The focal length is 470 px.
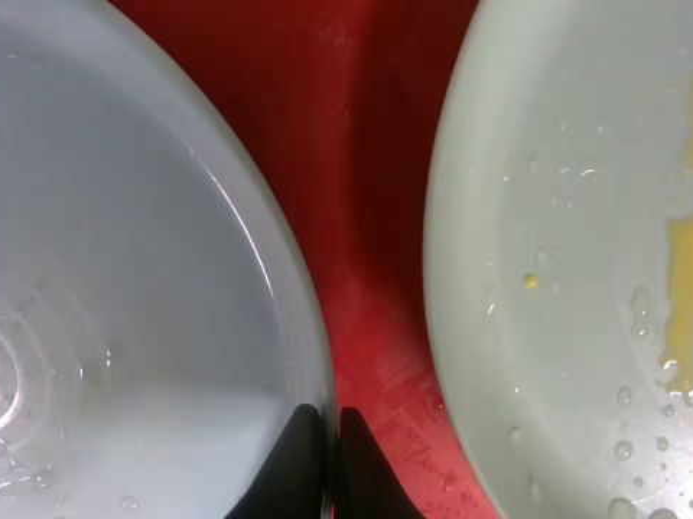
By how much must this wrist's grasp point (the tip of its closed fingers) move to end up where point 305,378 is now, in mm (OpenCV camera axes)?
(-5, -8, 11)

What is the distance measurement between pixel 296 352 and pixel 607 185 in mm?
71

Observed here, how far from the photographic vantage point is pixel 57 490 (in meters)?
0.12

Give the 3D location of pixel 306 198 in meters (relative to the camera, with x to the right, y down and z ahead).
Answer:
(-0.008, -0.013, 0.098)

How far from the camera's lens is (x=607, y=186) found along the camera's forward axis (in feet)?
0.30

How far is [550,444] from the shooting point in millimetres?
100

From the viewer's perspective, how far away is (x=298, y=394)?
107mm

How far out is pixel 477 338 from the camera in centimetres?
9.7

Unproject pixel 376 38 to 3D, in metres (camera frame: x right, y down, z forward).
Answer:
(0.006, -0.043, 0.091)

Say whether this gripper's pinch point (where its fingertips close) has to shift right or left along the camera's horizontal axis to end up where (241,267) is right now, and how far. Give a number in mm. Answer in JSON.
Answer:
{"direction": "left", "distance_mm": 18}

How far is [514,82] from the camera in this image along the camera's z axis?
3.44 inches

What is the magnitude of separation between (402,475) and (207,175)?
0.08m

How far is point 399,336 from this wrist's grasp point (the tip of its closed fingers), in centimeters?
2.5

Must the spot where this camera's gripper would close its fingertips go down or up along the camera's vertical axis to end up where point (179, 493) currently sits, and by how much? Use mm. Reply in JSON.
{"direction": "down", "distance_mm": 24}

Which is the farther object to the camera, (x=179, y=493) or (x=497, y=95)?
(x=179, y=493)

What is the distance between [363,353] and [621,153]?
65 millimetres

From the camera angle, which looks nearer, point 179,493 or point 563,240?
point 563,240

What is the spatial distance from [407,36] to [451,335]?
0.06m

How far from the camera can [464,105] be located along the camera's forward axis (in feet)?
0.29

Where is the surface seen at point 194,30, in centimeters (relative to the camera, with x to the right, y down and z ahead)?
(-3.1, -4.6, 9.2)

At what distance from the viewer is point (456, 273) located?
0.312 ft

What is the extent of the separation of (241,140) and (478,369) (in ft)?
0.22

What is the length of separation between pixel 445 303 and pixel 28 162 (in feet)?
0.31

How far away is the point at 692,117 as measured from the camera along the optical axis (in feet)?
0.29
